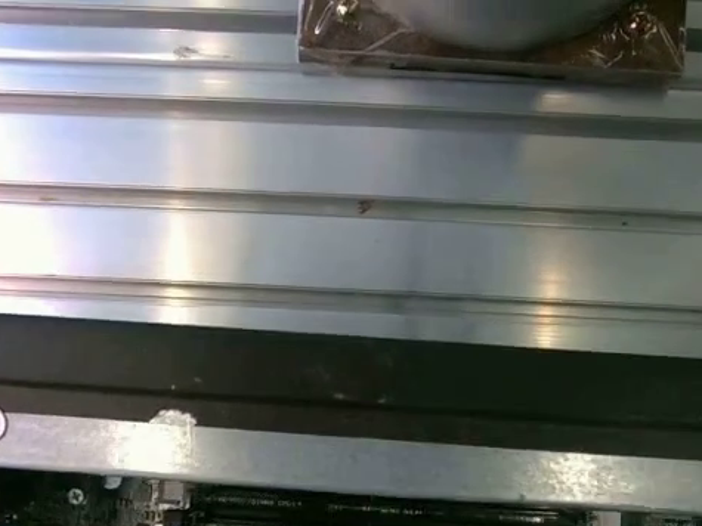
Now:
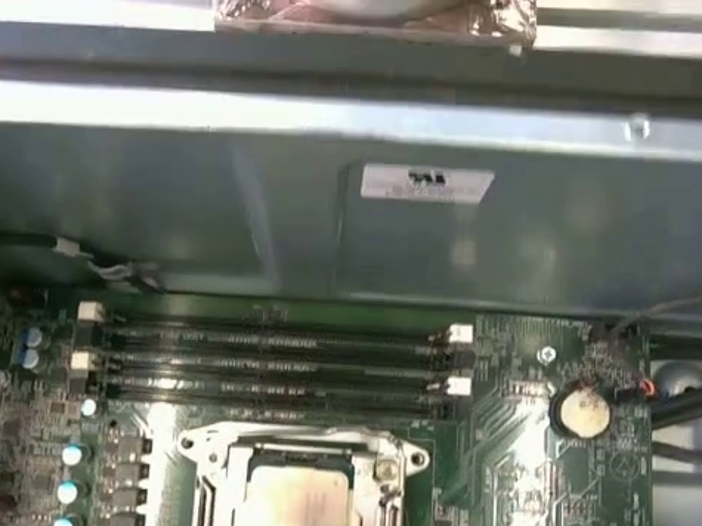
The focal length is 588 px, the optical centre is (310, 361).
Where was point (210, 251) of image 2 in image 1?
hidden
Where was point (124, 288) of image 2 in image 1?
hidden
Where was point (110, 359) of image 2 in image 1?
hidden
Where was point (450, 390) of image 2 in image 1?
[595, 524]
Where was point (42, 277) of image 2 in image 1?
hidden
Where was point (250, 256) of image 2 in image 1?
hidden
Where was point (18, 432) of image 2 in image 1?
out of view
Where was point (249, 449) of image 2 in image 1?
out of view
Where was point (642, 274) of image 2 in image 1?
out of view
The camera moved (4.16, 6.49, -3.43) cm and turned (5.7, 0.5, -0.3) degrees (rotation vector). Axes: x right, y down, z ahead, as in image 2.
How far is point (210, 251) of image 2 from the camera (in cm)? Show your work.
Match in image 1: hidden, so can't triangulate
Depth by eye ≈ 20.7 cm
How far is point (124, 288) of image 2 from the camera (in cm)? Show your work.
Match in image 1: hidden, so can't triangulate
Depth by eye ≈ 25.3 cm
